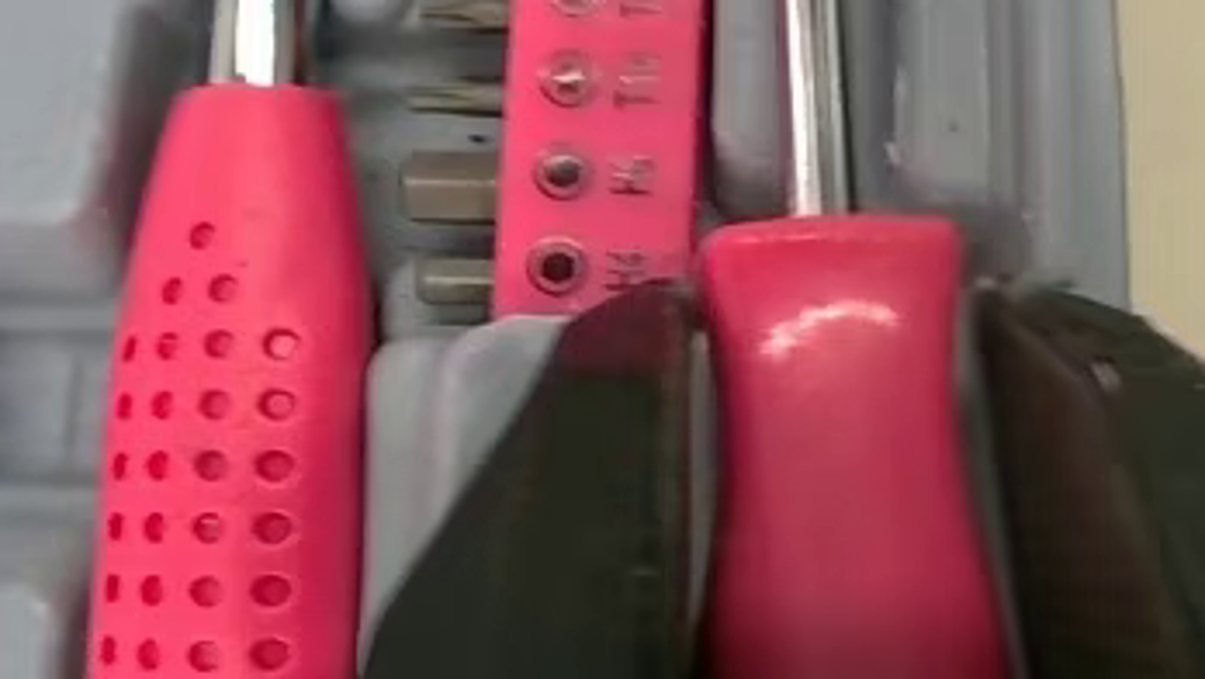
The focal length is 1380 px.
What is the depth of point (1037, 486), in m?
0.082
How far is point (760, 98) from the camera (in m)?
0.112
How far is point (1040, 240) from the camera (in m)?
0.110
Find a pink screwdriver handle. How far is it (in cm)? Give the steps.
Position in the image: (226, 549)
Endpoints: (99, 545), (358, 565)
Size in pixels = sqrt((358 - 99)**2 + (565 - 545)**2) = 260 px
Real size ~ 2.0 cm
Distance = focal length * real size / size in pixels = 1380 * 2.0 / 260 = 10.6 cm
